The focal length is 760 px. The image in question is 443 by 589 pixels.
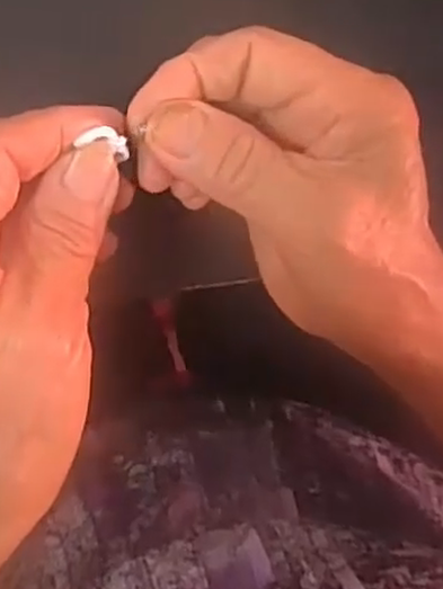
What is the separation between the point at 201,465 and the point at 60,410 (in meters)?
0.199

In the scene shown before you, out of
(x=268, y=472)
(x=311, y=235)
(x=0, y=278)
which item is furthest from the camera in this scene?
(x=268, y=472)

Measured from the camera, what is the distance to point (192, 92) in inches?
8.48

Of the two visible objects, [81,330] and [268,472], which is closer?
[81,330]

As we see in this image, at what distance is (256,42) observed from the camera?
214 millimetres

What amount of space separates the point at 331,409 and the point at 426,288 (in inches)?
10.92

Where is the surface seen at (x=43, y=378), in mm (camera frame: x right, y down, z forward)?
(-44, 20, 190)

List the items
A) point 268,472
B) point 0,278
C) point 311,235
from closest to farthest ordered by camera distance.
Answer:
point 0,278 → point 311,235 → point 268,472

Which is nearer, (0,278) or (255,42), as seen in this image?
(0,278)

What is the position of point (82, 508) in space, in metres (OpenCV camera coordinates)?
(-0.068, 0.101, 0.381)

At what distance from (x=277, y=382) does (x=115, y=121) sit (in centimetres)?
34.6

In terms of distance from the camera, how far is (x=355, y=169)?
0.215 m

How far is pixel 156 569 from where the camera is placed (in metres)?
0.308

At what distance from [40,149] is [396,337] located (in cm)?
12.1

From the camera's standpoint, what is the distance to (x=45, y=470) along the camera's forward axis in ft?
0.673

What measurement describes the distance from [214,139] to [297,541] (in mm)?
184

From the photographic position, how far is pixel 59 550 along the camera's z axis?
0.369m

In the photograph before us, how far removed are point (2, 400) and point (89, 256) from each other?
0.149 feet

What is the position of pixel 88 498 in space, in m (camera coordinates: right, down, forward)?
(-0.066, 0.097, 0.385)

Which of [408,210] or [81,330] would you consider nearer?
[81,330]

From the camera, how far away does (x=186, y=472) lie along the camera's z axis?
38.5 cm

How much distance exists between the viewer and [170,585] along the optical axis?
302 mm

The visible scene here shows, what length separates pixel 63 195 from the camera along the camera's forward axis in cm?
20.5
